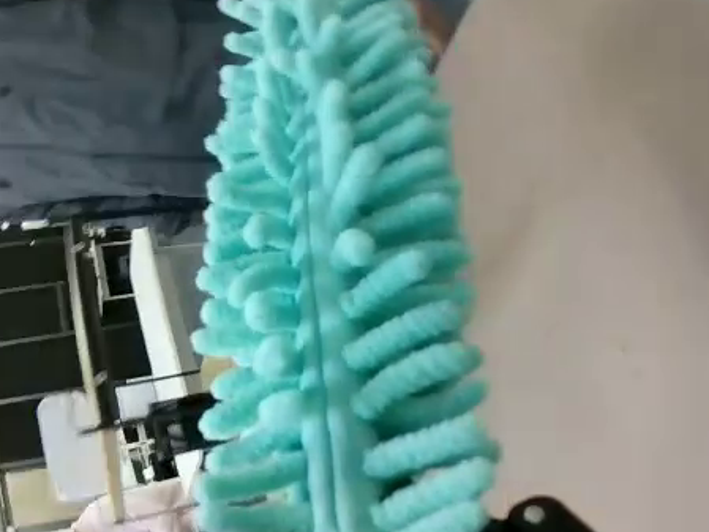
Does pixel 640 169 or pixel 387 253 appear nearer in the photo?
pixel 387 253

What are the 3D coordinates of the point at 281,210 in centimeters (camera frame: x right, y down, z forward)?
(-1.7, -1.3, 13.2)

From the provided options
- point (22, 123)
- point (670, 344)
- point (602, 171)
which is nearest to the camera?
point (670, 344)

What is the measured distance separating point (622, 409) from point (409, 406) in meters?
0.35

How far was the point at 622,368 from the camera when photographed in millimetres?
381

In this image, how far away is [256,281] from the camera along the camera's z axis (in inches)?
4.74

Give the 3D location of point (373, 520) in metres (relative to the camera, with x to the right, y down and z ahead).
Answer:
(0.004, 0.044, 0.092)

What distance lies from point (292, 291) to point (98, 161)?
2.049 ft

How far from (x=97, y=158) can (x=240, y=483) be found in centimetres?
64.6

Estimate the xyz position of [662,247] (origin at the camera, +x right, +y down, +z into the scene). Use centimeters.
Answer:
(20.7, -1.4, 34.5)

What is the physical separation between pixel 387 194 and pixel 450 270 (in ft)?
0.07

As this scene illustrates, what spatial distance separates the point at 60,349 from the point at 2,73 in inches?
216.17

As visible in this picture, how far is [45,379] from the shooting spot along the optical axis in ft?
16.59

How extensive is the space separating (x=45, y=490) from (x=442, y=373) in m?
6.17

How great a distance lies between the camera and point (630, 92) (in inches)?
13.78

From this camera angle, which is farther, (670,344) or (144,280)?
(144,280)

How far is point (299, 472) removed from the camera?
0.330ft

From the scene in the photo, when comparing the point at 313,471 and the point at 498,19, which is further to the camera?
the point at 498,19

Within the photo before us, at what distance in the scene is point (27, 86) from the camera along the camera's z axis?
22.01 inches

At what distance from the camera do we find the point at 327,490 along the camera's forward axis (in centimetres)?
9.5

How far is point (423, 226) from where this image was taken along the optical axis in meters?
0.12

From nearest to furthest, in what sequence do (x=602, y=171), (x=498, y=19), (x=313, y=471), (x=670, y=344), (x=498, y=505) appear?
1. (x=313, y=471)
2. (x=670, y=344)
3. (x=602, y=171)
4. (x=498, y=19)
5. (x=498, y=505)

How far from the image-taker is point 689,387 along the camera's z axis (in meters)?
0.33
